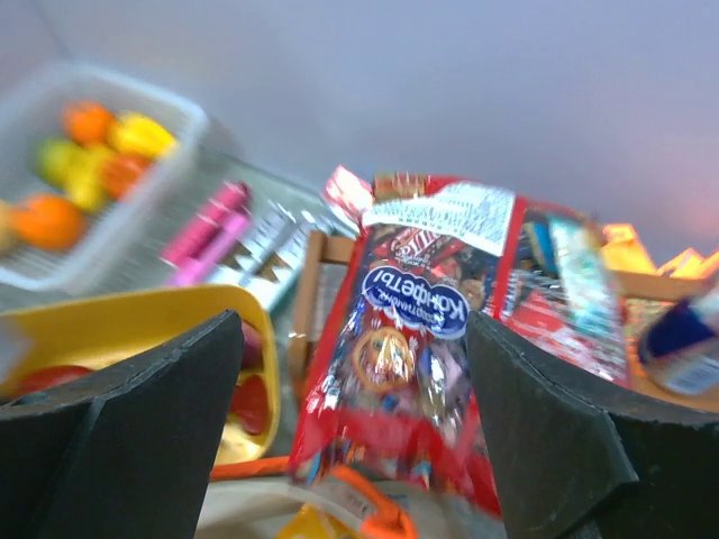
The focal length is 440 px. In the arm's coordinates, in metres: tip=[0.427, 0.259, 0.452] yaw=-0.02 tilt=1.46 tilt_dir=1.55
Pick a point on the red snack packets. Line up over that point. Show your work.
Red snack packets: pixel (422, 337)
Going straight down, the gripper lands at: (344, 408)
Offset right in the image ≈ 0.043 m
Offset up in the image ≈ 0.041 m
Image right, in the arm's axes = (cos(yaw), sin(yaw)) = (cos(-0.02), sin(-0.02)) = (1.000, -0.020)
Image up, in the arm's axes = (-sin(yaw), cos(yaw)) = (0.020, 1.000)
Move = offset right × image right + offset up × image up = 0.043 × (1.000, -0.020) + 0.041 × (0.020, 1.000) = (0.044, 0.040) m
Target = tip + move = (0.427, 0.259) + (0.044, 0.040) = (0.471, 0.299) m
Distance to move = √(0.044² + 0.040²) = 0.059 m
Already lined up (within 0.02 m)? 0.059 ≥ 0.02, so no
